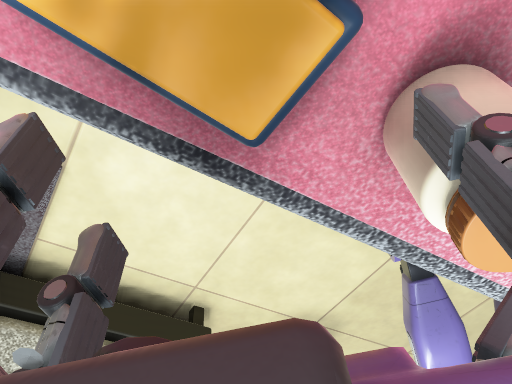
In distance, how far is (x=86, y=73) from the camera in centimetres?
22.1

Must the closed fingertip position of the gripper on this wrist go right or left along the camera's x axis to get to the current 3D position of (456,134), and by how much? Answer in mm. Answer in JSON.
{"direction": "right", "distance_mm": 64}

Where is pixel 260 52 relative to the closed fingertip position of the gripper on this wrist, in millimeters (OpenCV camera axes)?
(6, -48, 24)

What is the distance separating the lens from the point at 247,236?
1422 mm

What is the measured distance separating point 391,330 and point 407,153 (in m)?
1.885

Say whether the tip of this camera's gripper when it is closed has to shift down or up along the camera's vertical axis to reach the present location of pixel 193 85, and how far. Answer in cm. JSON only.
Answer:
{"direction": "up", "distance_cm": 3.5}

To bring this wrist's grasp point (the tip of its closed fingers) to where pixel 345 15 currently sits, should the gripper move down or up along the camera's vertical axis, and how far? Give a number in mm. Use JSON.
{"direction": "up", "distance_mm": 64}

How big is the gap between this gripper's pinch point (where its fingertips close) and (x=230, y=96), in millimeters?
48

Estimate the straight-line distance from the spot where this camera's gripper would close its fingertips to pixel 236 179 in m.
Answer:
0.131

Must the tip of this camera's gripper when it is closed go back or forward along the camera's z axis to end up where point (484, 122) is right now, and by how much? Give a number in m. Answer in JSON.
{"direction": "back", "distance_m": 0.038}

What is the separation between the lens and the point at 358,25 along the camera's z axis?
18.3 cm

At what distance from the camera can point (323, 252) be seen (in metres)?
1.504

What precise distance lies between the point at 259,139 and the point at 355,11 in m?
0.077

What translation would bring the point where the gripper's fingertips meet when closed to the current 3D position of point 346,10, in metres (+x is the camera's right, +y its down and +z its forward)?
(0.045, -0.066, 0.024)

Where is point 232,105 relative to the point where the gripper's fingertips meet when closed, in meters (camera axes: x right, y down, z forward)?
(-0.007, -0.027, 0.039)

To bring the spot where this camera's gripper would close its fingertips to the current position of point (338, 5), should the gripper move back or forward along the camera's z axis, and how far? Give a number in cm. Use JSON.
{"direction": "forward", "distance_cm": 2.2}

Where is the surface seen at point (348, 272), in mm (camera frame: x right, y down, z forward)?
(370, 322, 1590)

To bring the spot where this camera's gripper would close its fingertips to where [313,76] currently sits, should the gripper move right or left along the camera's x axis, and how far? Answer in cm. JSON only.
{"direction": "right", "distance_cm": 3.3}

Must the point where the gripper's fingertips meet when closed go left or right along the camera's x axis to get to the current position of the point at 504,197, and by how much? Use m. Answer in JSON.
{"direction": "right", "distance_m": 0.066}
